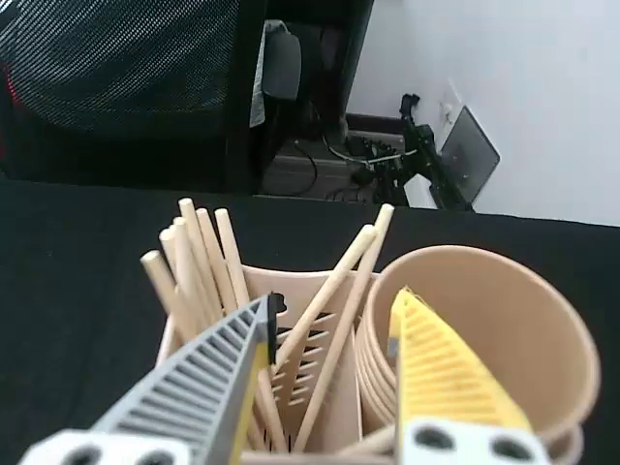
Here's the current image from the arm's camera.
- The spot at pixel (397, 19) — depth? No need to be exact. Write numbers in words.
- one hundred forty centimetres
- Is the spot at pixel (101, 40) nearer the camera than the spot at pixel (481, 15) is? True or false?
- true
- How far away does the spot at pixel (239, 107) sit from the point where this was shot? No need to be exact. Write numbers in words.
- sixty centimetres
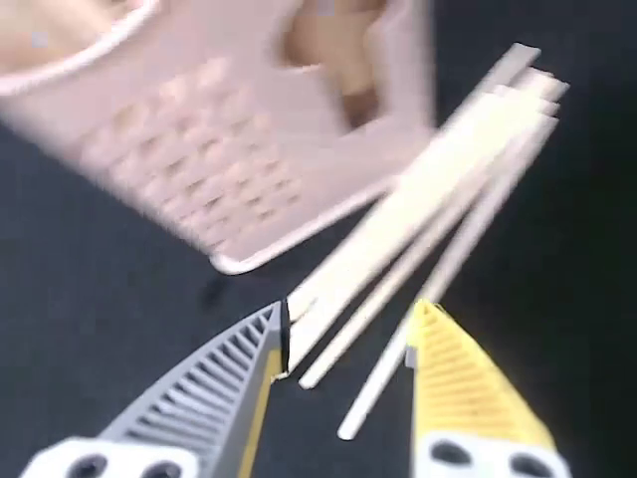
- The spot at pixel (185, 321) — depth? No need to be exact. Write numbers in words.
- twenty-five centimetres
- Is the spot at pixel (559, 334) nearer the camera than the spot at pixel (508, 419) is? True or false?
- false
- How far away does the spot at pixel (24, 289) sit from the point where this was shot? No need to be exact. Write numbers in words.
- twenty-nine centimetres
